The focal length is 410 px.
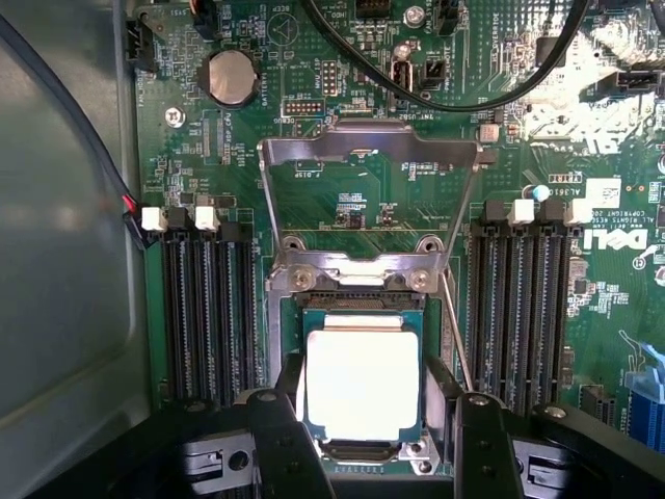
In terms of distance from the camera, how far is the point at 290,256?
0.163 metres

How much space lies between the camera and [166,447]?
0.274 feet

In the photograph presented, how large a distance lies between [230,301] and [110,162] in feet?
0.226

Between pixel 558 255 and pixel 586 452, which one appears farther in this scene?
pixel 558 255

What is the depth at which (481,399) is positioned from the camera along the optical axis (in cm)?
10.5

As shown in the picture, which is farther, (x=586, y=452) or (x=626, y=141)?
(x=626, y=141)

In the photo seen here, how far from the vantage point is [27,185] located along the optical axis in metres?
0.114

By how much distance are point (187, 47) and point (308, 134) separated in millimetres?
59

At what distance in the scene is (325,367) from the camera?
0.144m

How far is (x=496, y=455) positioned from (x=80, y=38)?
0.557 feet

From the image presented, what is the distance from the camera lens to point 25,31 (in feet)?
0.368

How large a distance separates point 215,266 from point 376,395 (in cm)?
8.1

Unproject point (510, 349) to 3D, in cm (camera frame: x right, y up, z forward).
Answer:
(7.2, -3.9, 16.4)

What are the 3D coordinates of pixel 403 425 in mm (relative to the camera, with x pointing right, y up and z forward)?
(25, -59, 140)

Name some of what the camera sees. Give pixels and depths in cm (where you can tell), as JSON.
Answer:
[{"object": "load plate", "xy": [368, 155]}, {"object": "coin battery", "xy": [229, 77], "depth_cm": 15.7}, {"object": "cpu", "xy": [363, 383], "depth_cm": 14.1}, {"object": "metal-framed socket", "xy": [357, 278], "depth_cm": 16.0}]

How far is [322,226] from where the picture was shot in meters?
0.166

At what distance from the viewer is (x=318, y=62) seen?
159mm

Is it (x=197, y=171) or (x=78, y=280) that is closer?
(x=78, y=280)
